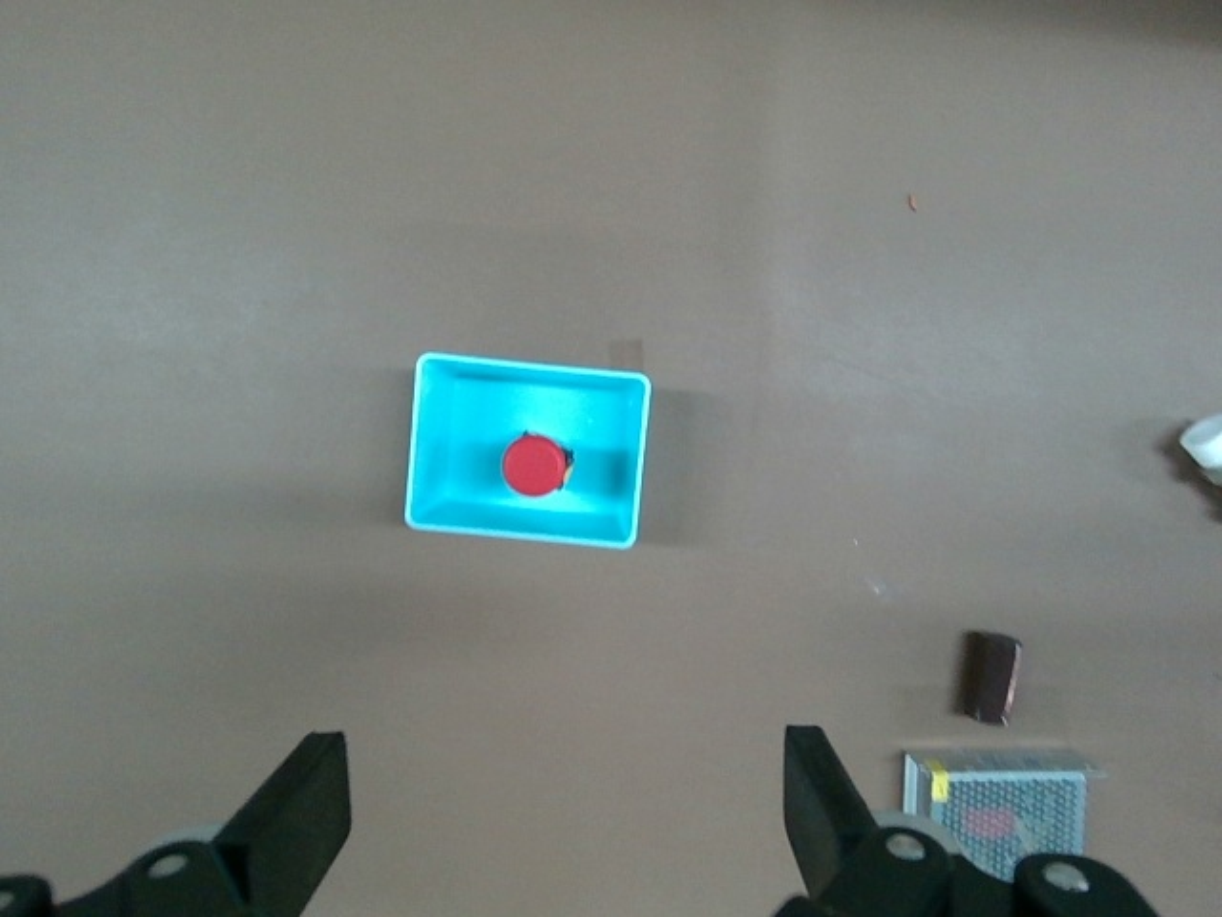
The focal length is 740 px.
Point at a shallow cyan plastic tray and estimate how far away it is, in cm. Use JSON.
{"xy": [478, 402], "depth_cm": 53.1}
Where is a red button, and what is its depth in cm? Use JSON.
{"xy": [531, 467], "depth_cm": 46.3}
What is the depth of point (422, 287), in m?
0.520
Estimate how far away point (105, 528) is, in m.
0.532
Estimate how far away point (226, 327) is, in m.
0.520
